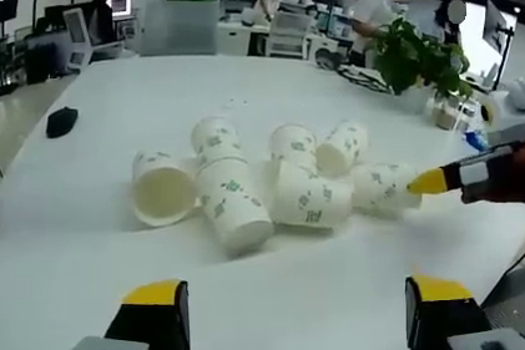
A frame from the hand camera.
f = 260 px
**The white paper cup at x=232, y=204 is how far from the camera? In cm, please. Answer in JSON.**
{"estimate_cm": 24.3}

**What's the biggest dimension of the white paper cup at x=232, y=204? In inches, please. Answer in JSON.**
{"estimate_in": 4.0}

